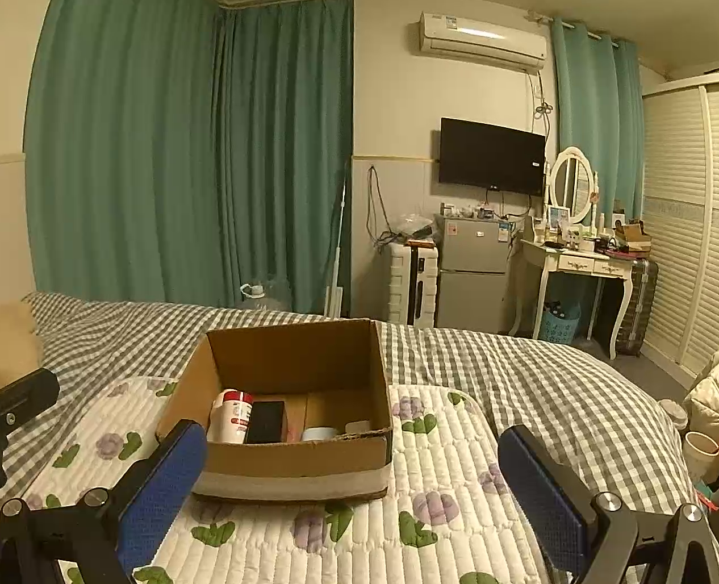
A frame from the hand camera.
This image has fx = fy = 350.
(1) What depth does the camera see the point at 509,284 at?
Solution: 218 cm
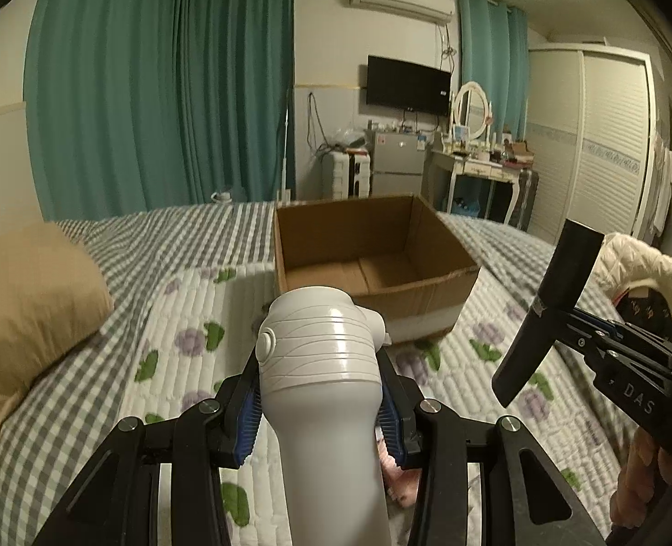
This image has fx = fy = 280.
(2) What depth does the camera see the point at 482,426 at?
Solution: 7 cm
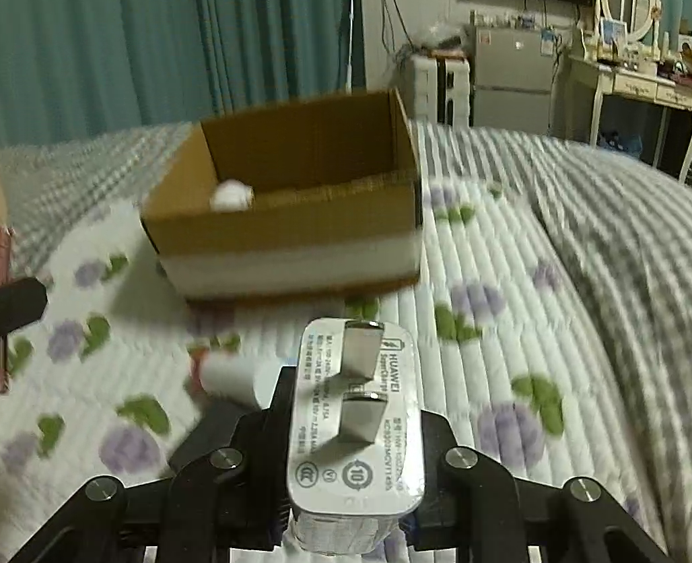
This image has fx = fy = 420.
(3) What depth does the camera see the point at 120,227 at?
Solution: 45 cm
